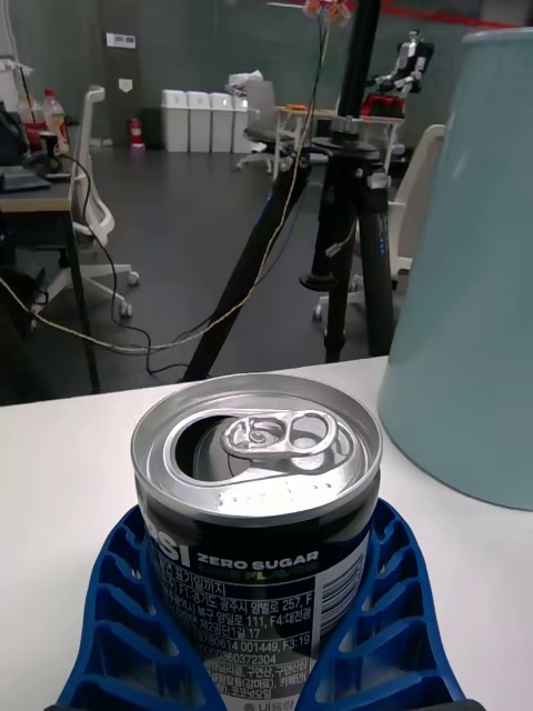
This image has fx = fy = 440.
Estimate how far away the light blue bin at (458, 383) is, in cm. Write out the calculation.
True size ≈ 21.2 cm
Edge pixels: (455, 93), (455, 487)
Size in the image = 487 − 93 = 394 px
Depth = focal length × true size / size in the image = 440 × 21.2 / 394 = 23.7 cm
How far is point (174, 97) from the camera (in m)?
5.484
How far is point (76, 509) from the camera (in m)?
0.233
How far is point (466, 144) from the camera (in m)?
0.196
